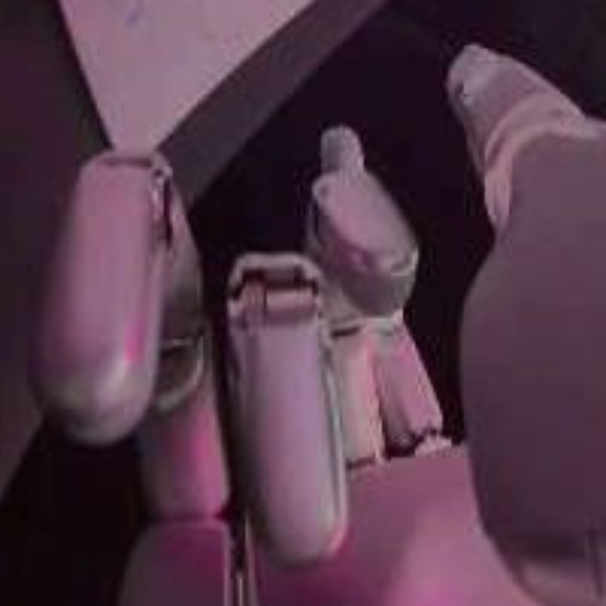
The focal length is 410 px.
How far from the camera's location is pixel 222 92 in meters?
0.25

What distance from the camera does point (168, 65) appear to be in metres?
0.18

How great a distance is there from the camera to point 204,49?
0.640 feet

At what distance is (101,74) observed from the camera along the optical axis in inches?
5.79

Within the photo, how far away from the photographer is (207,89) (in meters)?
0.22

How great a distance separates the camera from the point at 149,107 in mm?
188

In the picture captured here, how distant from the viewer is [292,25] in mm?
261
